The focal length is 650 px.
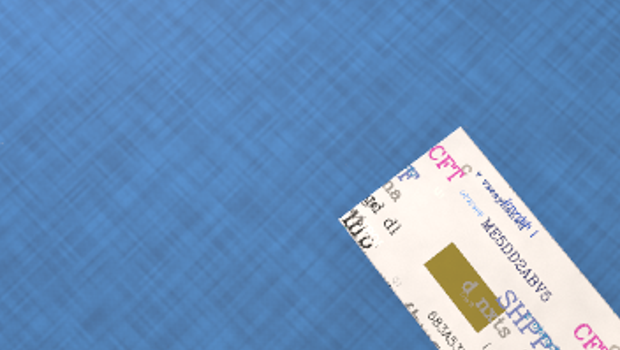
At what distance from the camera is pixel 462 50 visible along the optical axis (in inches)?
17.43

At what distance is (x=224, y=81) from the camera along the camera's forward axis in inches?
18.76

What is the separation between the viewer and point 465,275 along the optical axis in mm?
385

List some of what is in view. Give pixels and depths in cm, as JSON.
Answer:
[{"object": "box", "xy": [497, 296], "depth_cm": 37.7}]

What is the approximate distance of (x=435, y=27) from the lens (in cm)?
45.1

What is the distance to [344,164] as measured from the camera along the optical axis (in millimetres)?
443

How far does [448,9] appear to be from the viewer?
1.483ft
